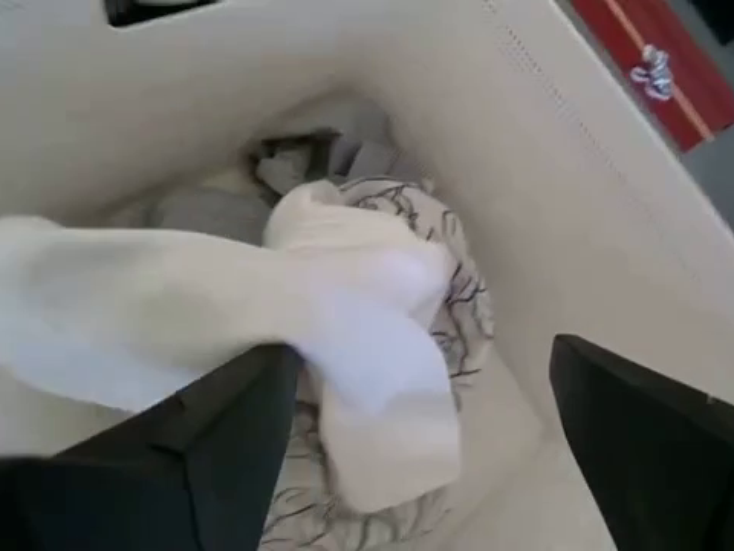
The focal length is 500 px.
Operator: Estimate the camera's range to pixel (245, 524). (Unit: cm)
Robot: 7.7 centimetres
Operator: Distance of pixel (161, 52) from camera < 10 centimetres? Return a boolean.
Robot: false
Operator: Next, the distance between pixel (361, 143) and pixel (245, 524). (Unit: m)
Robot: 0.295 metres
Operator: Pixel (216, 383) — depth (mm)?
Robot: 79 millimetres
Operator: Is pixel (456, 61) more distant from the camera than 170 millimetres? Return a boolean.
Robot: true
